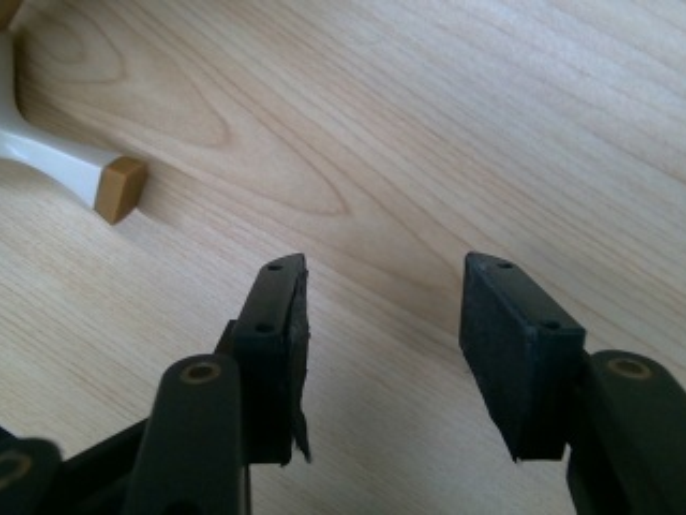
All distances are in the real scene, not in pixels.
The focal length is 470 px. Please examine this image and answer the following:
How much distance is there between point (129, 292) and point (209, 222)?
0.111 feet

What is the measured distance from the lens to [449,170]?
13.0 cm

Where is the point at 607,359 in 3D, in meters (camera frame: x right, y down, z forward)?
(0.040, 0.015, 0.070)

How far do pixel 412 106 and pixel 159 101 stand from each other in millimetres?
73

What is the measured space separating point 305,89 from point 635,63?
0.089 m

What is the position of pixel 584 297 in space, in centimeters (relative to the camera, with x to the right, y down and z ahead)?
(6.8, 1.1, 13.0)

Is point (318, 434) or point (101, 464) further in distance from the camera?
point (318, 434)

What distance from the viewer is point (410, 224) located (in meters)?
0.132

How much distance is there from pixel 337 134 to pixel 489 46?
0.155ft

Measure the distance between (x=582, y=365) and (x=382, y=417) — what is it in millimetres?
79

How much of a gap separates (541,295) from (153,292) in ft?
0.364

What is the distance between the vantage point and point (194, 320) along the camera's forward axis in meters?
0.142

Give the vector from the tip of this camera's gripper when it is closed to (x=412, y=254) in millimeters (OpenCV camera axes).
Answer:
(10, -7, 21)

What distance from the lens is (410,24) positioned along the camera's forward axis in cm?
12.7

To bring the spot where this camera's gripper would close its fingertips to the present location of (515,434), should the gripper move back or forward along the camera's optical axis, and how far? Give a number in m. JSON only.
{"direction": "back", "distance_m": 0.036}

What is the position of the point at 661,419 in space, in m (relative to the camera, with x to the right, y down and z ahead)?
(0.040, 0.020, 0.058)

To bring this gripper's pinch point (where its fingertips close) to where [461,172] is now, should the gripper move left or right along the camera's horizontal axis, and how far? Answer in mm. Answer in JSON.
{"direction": "right", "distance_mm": 23}

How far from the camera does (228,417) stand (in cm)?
6.1

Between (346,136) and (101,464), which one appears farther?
(346,136)

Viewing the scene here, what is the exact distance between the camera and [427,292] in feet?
0.439

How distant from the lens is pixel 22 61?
0.138 meters

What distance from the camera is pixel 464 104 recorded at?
0.127m

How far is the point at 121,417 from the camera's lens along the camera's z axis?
14.8 cm

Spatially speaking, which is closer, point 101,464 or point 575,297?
point 101,464

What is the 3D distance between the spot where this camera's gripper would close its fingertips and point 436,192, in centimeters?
3.5
